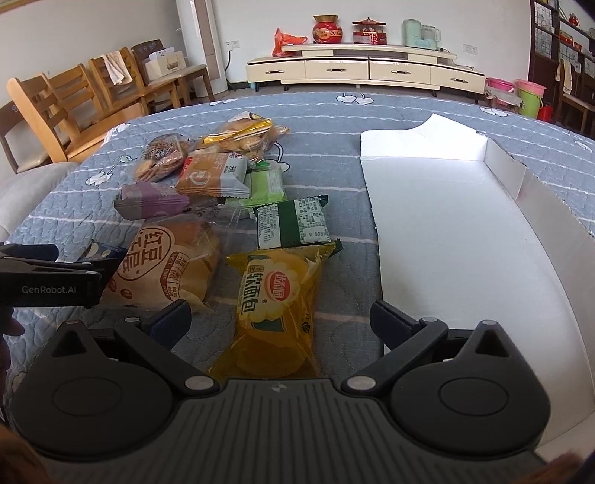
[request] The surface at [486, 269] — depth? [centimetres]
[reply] 14 cm.
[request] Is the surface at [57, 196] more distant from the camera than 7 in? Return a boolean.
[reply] True
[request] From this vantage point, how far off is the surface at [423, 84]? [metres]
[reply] 1.88 m.
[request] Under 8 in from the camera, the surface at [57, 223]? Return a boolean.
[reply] False
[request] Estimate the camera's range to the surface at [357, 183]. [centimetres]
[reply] 23 cm.
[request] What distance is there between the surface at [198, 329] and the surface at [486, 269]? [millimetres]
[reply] 183 mm.
